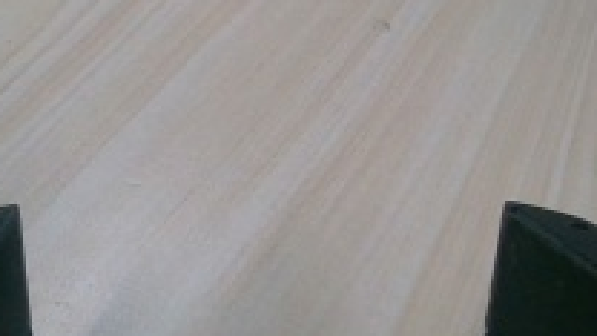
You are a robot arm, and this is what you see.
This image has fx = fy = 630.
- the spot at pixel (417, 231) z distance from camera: 16 centimeters
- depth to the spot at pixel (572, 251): 9 centimeters
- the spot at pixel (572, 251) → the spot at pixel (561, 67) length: 15 centimeters
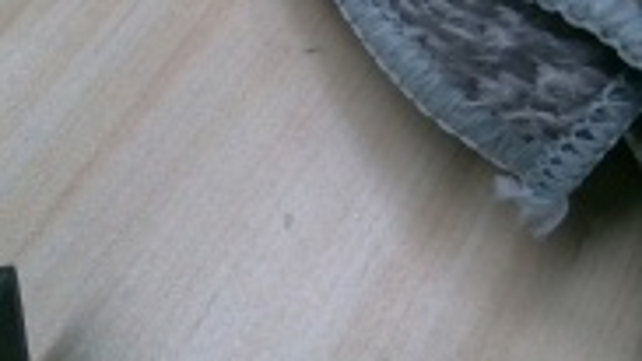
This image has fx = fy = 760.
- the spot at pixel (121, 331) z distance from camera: 10 centimeters
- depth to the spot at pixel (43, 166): 12 centimeters
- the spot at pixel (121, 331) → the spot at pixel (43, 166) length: 3 centimeters
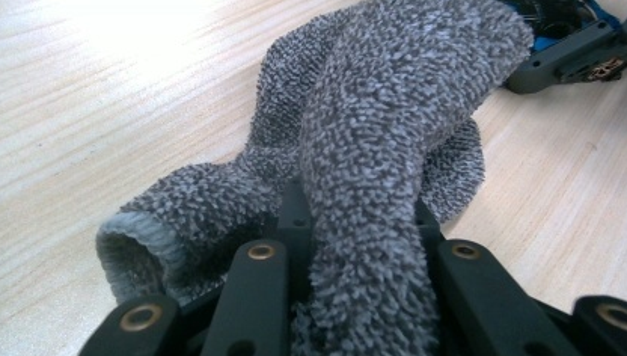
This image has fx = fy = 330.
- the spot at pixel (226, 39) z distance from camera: 16 centimeters
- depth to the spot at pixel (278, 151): 11 centimeters
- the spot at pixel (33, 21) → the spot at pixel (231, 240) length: 14 centimeters
